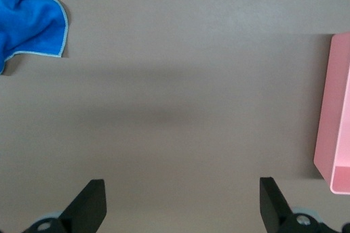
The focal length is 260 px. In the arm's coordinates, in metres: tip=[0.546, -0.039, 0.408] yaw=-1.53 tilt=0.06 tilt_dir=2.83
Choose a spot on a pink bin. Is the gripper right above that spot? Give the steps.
Pink bin: pixel (334, 126)
Where the gripper would land: (197, 81)
Gap right in the picture ≈ 0.270 m
Gap up in the picture ≈ -0.079 m
Picture right, in the arm's axes = (cos(yaw), sin(yaw)) = (cos(-1.53), sin(-1.53)) = (0.041, -0.999)
Picture up, in the arm's axes = (-sin(yaw), cos(yaw)) = (0.999, 0.041)
Move = gap right × picture right + gap up × picture up = 0.270 × (0.041, -0.999) + (-0.079) × (0.999, 0.041) = (-0.068, -0.273) m
New position = tip + move = (0.546, -0.039) + (-0.068, -0.273) = (0.478, -0.312) m
Distance to move = √((-0.068)² + (-0.273)²) = 0.281 m
Lined up (within 0.02 m)? 0.281 ≥ 0.02, so no
